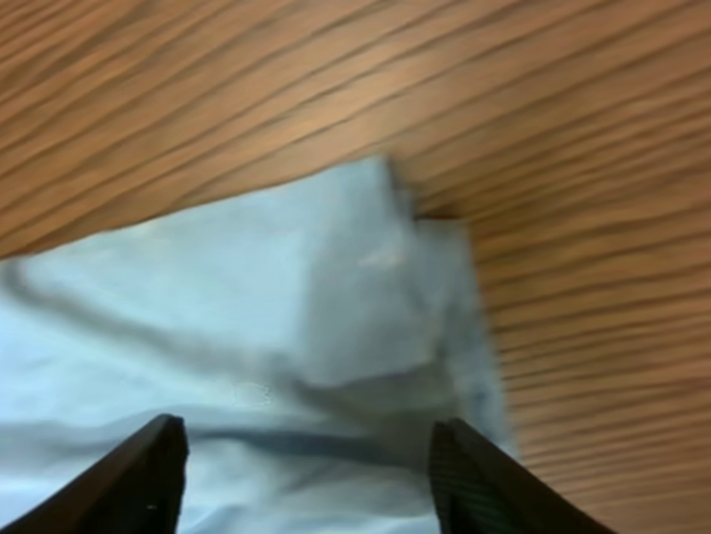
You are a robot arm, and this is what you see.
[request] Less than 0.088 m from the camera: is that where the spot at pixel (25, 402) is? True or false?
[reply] false
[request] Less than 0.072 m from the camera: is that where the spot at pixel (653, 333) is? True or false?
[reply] false
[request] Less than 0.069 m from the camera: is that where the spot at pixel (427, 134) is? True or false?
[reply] false
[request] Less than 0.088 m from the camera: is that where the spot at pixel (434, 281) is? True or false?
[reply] false
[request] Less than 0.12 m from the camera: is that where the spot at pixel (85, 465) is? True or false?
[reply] false
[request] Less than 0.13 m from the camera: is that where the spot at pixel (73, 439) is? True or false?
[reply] false
